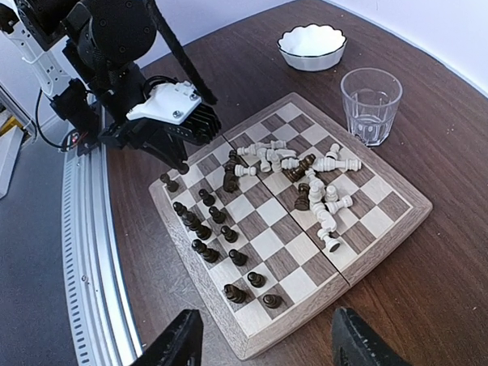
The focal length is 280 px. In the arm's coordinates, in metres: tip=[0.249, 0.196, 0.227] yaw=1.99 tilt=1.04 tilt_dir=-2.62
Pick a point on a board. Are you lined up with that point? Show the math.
Board: pixel (310, 276)
Spot straight below the gripper: (303, 338)
Error right in the picture ≈ 0.012 m
Error up in the picture ≈ 0.067 m
Picture right, in the arm's axes = (cos(yaw), sin(yaw)) = (cos(1.99), sin(1.99)) = (-0.407, 0.913)
Picture up, in the arm's axes = (-sin(yaw), cos(yaw)) = (-0.913, -0.407)
Move = error right × picture right + error up × picture up = 0.012 × (-0.407, 0.913) + 0.067 × (-0.913, -0.407) = (-0.066, -0.016) m
New position = tip + move = (0.249, 0.196) + (-0.066, -0.016) = (0.183, 0.180) m
Length of the move = √((-0.066)² + (-0.016)²) = 0.068 m
Lined up (within 0.02 m)? 0.068 ≥ 0.02, so no
